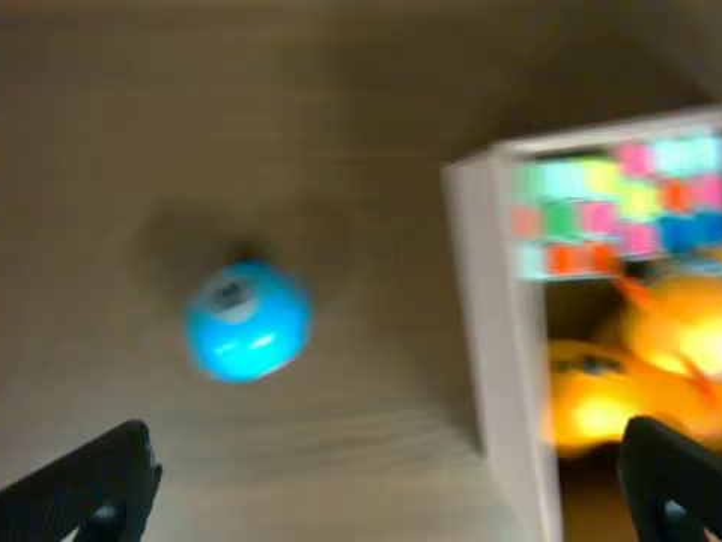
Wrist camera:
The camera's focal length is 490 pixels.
| the blue ball at 248,313 measured width | 61 millimetres. |
